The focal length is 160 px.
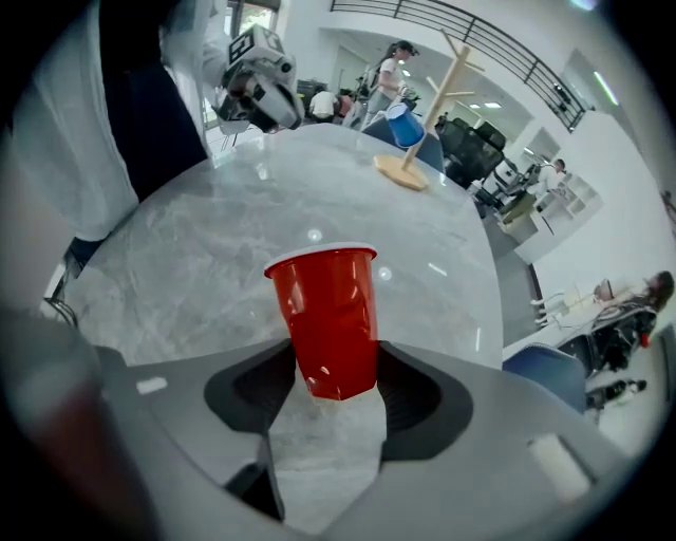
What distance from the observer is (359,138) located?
1.542 ft

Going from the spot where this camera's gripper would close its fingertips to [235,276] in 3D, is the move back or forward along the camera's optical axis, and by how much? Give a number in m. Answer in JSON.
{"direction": "forward", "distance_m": 0.050}

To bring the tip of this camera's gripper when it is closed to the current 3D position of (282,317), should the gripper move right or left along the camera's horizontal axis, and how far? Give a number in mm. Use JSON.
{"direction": "left", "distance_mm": 49}

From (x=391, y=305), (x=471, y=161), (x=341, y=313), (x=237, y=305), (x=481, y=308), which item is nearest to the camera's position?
(x=341, y=313)

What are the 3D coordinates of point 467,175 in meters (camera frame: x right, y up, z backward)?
(1.286, 0.881, -1.220)

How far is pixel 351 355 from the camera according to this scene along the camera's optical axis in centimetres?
8.1

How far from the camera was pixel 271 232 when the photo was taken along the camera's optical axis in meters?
0.195

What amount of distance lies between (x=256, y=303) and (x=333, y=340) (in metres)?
0.105

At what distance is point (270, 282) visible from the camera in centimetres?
16.3

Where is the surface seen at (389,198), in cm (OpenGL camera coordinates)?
(10.0, 13.1, -29.7)

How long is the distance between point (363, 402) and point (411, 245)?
0.219m

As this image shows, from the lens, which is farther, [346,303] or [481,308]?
[481,308]

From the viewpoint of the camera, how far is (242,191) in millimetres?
223

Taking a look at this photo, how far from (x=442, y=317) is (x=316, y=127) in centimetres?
65.5

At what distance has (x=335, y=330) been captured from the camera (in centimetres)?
8.0

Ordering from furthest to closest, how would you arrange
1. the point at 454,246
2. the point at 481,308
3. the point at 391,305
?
the point at 454,246 → the point at 481,308 → the point at 391,305

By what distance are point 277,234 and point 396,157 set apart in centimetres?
43.5

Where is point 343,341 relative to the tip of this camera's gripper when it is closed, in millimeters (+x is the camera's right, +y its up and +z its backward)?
(10, 11, 26)

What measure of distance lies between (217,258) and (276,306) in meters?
0.095

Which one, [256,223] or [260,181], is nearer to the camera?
[256,223]

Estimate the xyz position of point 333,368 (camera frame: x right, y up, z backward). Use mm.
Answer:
(-3, -59, -80)

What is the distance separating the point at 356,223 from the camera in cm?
23.7

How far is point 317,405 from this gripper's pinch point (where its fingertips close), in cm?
7.5

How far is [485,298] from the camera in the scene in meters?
0.226

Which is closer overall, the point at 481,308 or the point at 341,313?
the point at 341,313

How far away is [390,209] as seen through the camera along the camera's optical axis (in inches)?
10.89

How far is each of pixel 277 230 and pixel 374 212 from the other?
0.523 feet
